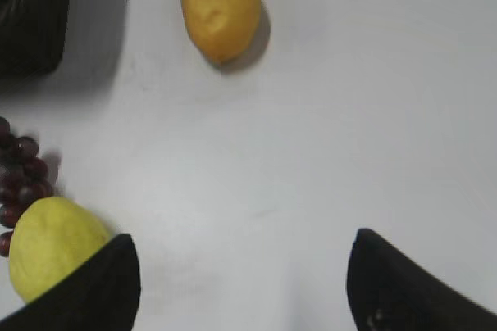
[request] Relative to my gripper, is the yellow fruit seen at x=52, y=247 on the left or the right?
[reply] left
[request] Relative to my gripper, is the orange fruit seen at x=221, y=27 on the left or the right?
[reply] left
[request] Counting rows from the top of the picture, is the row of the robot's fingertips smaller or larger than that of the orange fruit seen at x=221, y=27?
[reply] larger
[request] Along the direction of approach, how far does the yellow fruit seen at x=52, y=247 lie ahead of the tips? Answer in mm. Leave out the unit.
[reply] 115
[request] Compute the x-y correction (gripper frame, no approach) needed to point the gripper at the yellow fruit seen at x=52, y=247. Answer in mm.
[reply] left 118, then down 67
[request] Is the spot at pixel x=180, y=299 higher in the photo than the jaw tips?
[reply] no
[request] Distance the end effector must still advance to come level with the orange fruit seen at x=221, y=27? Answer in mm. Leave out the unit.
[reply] 226
